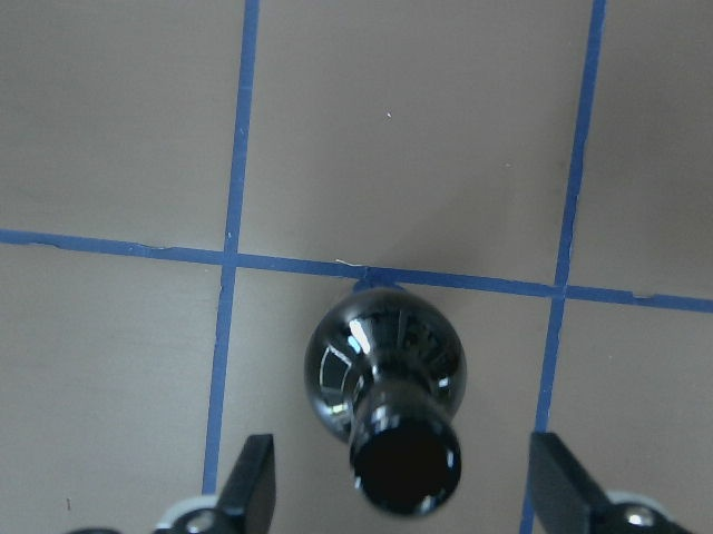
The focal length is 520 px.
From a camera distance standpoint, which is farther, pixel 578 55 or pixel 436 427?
pixel 578 55

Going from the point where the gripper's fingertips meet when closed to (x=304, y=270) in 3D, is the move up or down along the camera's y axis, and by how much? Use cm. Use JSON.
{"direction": "up", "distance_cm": 5.5}

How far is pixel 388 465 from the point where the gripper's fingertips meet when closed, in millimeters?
15

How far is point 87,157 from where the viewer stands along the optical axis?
36.6 centimetres

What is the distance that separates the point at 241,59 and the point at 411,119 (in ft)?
0.418

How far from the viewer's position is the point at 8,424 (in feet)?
1.242

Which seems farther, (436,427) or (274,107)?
(274,107)

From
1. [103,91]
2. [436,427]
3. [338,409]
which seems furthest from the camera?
[103,91]

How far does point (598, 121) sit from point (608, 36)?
61 millimetres

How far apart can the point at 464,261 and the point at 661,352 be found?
0.164m

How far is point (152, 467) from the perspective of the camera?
0.383 meters

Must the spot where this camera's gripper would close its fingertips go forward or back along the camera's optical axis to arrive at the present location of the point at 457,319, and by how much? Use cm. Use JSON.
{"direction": "forward", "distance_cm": 21.9}

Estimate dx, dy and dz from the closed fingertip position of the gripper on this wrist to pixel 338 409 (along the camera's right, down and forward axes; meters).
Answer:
(-0.022, 0.002, 0.057)

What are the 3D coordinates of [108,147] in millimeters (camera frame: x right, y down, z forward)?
(-180, -84, 366)

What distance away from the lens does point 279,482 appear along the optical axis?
1.265 ft

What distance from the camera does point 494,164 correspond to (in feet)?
1.220

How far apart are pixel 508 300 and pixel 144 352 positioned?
0.884 ft

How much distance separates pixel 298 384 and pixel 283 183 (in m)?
0.148

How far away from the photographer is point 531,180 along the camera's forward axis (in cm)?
37.3

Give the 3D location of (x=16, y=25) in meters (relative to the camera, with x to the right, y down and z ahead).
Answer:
(-0.242, -0.169, 0.358)

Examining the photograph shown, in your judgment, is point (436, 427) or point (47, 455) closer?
point (436, 427)

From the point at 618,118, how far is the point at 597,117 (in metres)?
0.016

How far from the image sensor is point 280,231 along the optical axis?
1.221ft

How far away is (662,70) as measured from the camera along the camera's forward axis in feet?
1.212

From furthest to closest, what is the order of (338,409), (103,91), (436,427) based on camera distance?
(103,91) > (338,409) > (436,427)

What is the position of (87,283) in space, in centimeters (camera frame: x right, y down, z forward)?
(-19.8, 1.2, 37.2)

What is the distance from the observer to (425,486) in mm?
147
